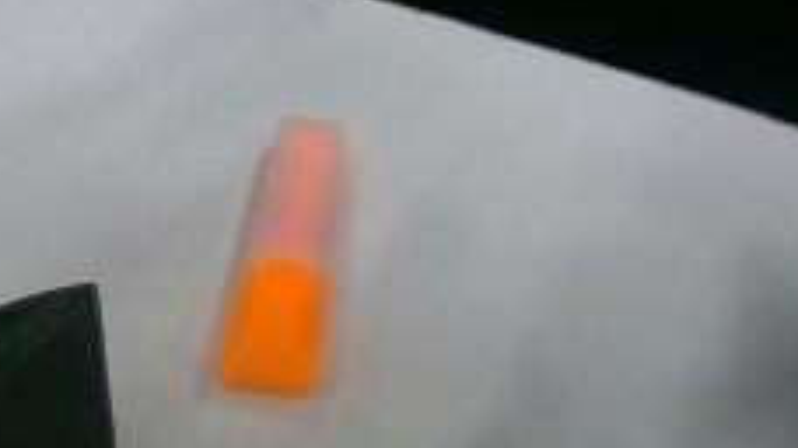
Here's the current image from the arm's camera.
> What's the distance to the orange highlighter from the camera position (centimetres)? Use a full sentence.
The image puts the orange highlighter at a depth of 19.8 cm.
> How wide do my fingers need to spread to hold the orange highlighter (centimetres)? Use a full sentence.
The orange highlighter has a width of 2.6 cm.
